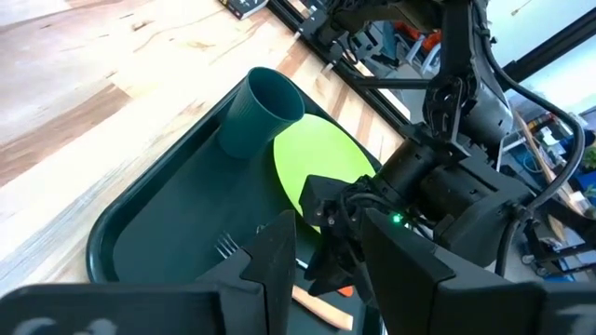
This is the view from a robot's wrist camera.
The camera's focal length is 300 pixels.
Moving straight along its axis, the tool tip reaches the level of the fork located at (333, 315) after 196 millimeters.
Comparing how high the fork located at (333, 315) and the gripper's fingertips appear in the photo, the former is lower.
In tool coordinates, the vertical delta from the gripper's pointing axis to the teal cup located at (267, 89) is 21 millimeters up.
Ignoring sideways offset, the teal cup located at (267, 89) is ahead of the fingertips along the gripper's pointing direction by 305 millimeters.
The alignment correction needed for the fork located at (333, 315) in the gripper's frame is 31 millimeters to the right and 245 millimeters down.
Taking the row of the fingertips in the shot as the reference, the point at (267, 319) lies below it.
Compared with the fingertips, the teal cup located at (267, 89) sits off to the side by 54 millimeters to the left.
